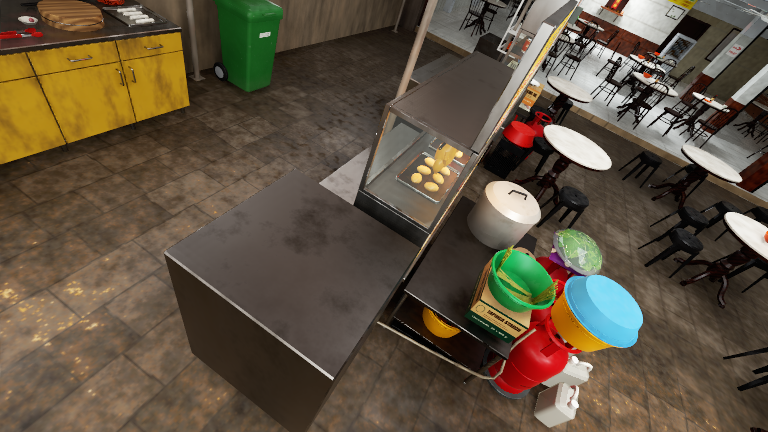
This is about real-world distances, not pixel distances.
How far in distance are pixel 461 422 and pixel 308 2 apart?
5217 mm

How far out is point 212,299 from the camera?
1.12 metres

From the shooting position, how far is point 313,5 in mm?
4724

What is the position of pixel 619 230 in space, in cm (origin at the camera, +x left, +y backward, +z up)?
(-289.4, -403.2, -17.8)

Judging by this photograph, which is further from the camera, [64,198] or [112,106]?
[112,106]

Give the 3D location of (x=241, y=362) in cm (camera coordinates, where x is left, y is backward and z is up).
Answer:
(59.0, -135.9, -60.7)

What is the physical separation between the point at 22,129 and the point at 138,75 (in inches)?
31.71

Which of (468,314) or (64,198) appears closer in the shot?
(468,314)

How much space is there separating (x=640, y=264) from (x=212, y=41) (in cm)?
538.1

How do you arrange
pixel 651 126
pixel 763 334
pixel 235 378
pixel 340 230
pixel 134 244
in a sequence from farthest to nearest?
pixel 651 126, pixel 763 334, pixel 134 244, pixel 235 378, pixel 340 230

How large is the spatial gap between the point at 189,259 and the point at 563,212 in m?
3.99

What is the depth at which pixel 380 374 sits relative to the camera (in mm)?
2012

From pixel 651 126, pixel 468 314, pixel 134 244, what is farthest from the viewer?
pixel 651 126

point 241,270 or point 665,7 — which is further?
point 665,7

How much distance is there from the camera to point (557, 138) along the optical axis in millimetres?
3469

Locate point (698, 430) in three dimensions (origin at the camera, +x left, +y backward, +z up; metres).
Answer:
(-2.303, -2.403, -1.571)

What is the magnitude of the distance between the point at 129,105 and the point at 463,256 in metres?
2.83

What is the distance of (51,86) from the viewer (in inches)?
83.37

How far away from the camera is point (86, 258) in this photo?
6.472ft

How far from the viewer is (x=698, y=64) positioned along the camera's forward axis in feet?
42.19

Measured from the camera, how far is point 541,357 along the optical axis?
1.84 m

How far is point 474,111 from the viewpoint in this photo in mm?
1450

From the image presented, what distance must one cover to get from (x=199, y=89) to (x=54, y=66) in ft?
4.82
